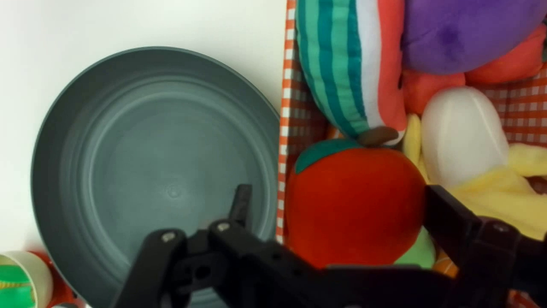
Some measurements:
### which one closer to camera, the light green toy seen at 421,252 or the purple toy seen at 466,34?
The purple toy

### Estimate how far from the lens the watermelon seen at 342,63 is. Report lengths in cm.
15.1 centimeters

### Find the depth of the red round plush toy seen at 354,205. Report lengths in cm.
15.0 centimeters

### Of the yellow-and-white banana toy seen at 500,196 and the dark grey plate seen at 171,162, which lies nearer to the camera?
The yellow-and-white banana toy

